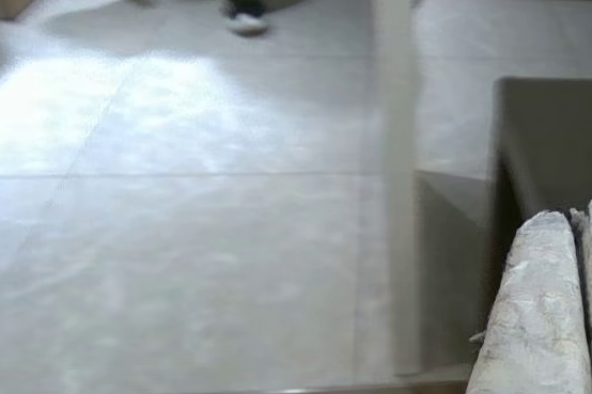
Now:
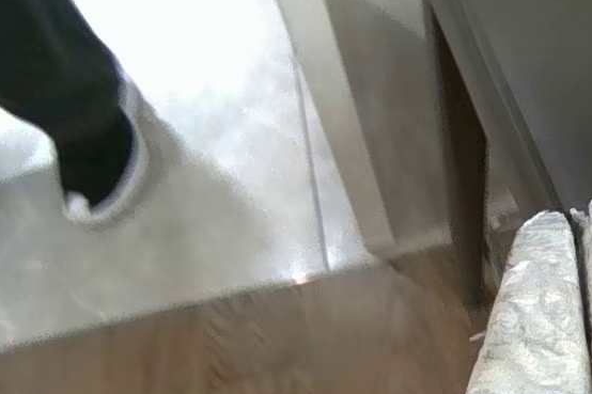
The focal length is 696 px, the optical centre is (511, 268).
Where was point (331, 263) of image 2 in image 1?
[361, 379]
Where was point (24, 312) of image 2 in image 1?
[88, 376]
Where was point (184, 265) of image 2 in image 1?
[234, 361]
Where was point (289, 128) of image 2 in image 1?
[347, 271]
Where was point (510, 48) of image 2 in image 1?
[548, 159]
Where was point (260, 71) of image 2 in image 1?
[334, 224]
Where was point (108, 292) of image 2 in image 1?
[164, 372]
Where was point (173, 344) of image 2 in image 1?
out of view
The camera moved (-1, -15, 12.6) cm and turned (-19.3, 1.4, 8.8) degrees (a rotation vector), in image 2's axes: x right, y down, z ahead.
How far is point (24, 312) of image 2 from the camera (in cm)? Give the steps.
Match in image 1: (88, 376)
Lens distortion: too large to triangulate
Estimated depth ≈ 93.2 cm
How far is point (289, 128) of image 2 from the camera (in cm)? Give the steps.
Match in image 1: (347, 271)
Lens distortion: small
With the camera's turn undone = (347, 271) rotated by (19.3, -1.4, -8.8) degrees = (304, 57)
Shift in y = 57 - 128 = -71 px
Pixels from centre = 57 - 268 = -211 px
Depth = (focal length · move down - pixels from centre · move ahead) / shift = (696 · (-15) - (-211) · 12.6) / (-71) = (-10440 - (-2658.6)) / (-71) = -7781.4 / (-71) = 109.6 cm
